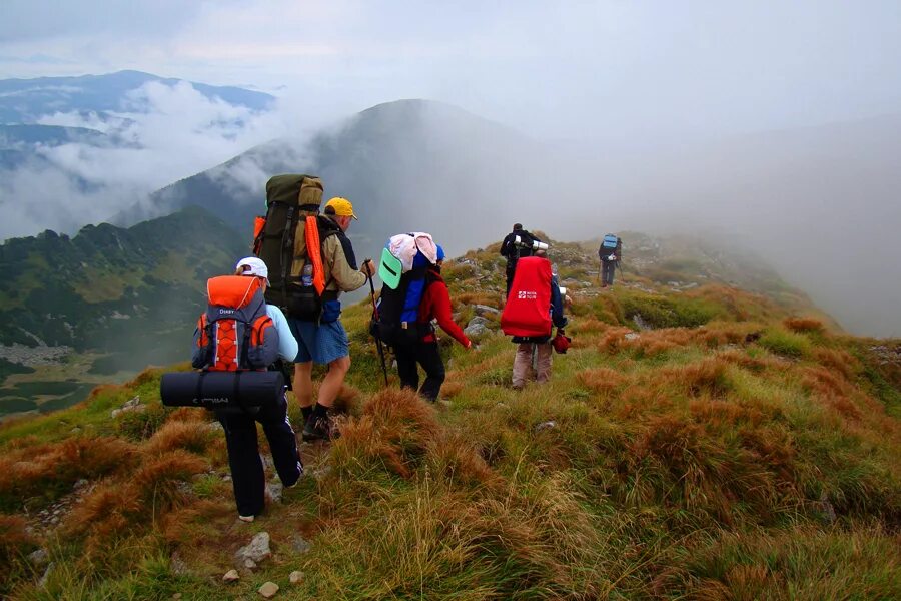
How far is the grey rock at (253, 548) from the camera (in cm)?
456.6
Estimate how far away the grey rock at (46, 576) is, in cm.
445.9
